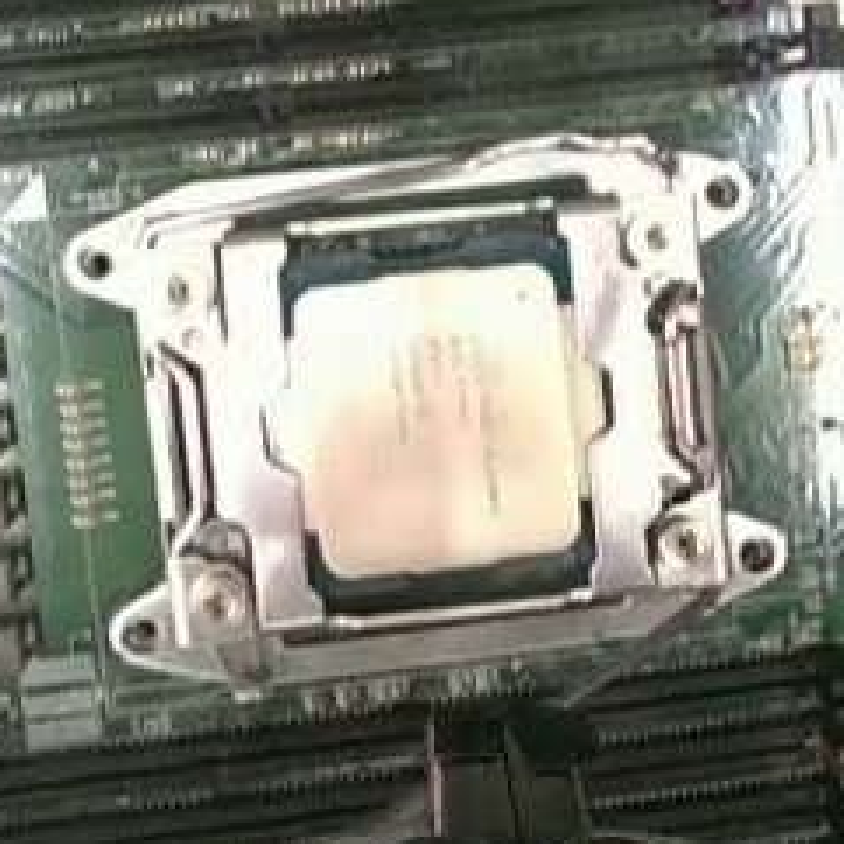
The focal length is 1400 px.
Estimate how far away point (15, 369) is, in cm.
20.3
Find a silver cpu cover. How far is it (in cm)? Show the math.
Location: (436, 439)
Endpoints: (154, 447), (710, 376)
Size in pixels = √((710 − 154)² + (447 − 376)²) = 561 px
Real size ≈ 8.2 cm
Depth = focal length × real size ÷ size in pixels = 1400 × 8.2 ÷ 561 = 20.5 cm
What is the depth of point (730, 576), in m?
0.21
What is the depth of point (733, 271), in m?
0.21
